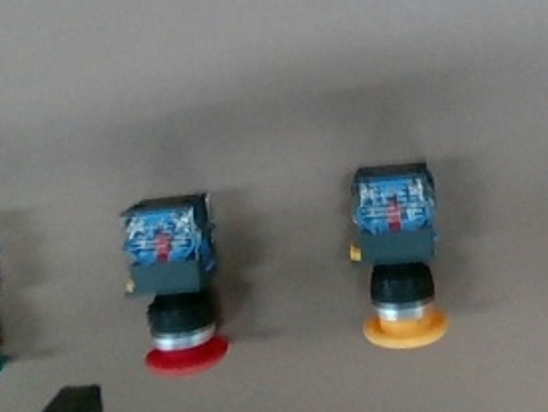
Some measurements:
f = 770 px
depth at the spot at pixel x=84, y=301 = 15.9 inches
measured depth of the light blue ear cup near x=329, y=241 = no light blue ear cup in view
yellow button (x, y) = x=397, y=255
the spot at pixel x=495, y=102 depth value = 13.3 inches
